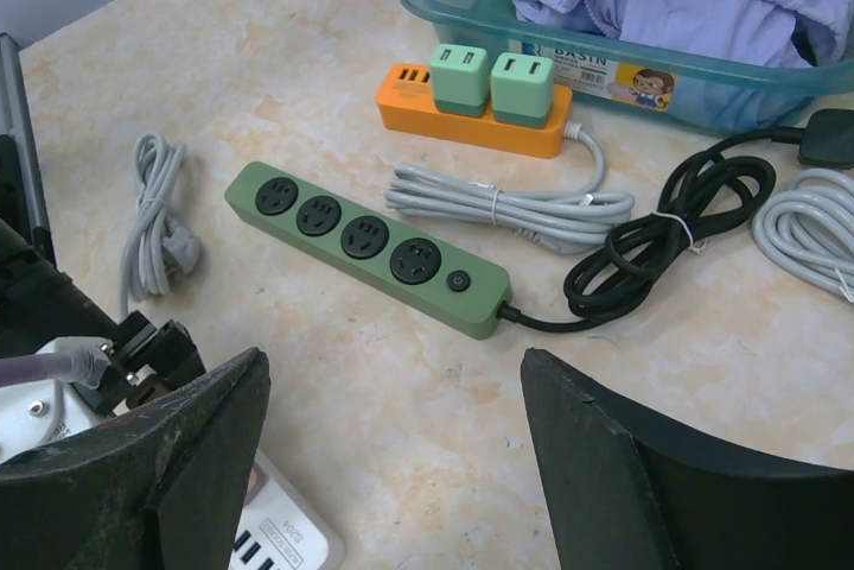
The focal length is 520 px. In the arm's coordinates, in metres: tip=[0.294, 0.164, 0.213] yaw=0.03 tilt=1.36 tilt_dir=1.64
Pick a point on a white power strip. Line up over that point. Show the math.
White power strip: at (287, 540)
Where the gripper would land: (459, 466)
Gap right in the picture ~ -0.099 m
Gap up in the picture ~ -0.043 m
Picture right, in the arm's axes = (cos(yaw), sin(yaw)) = (cos(0.03), sin(0.03)) = (1.000, 0.030)
Picture up, in the arm's axes = (-sin(yaw), cos(yaw)) = (-0.030, 1.000)
Move = gap right * picture right + gap up * picture up = -0.099 * (1.000, 0.030) + (-0.043) * (-0.030, 1.000) = (-0.098, -0.046) m
Goal = tip + move = (0.294, 0.164) + (-0.098, -0.046) = (0.196, 0.118) m
Distance to move = sqrt((-0.098)**2 + (-0.046)**2) = 0.108 m
Lined up already (within 0.02 m)? 0.108 >= 0.02, so no
